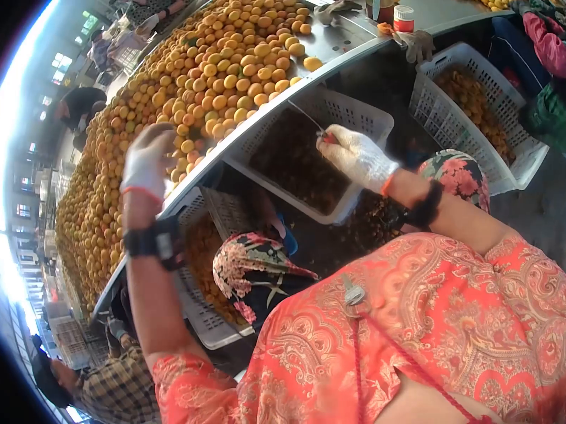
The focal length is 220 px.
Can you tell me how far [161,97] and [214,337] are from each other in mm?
892

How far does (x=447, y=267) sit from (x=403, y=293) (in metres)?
0.06

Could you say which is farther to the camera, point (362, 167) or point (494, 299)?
point (362, 167)

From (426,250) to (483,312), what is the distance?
10.4 cm

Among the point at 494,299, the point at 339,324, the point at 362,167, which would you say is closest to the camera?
the point at 494,299

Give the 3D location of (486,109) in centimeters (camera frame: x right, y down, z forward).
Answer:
(79.6, -41.8, 50.0)

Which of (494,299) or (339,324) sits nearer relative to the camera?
(494,299)

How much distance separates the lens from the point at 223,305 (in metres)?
0.81

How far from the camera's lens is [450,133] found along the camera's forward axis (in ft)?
1.90

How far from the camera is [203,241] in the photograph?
2.964 ft

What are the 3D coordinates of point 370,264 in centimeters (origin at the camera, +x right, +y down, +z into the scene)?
(10.5, 6.5, 24.3)

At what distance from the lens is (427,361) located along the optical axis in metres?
0.12

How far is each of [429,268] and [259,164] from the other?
823 millimetres

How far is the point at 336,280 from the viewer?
265 mm

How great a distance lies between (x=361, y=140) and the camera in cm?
28.2

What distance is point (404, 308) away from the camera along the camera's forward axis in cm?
16.6

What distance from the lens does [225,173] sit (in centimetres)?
105.1

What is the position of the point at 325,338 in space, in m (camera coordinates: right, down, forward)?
(0.040, 0.132, 0.194)

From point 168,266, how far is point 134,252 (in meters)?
0.05

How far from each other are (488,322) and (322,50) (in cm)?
65.9

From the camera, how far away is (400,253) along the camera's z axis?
0.22 metres

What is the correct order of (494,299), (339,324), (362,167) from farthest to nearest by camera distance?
1. (362,167)
2. (339,324)
3. (494,299)
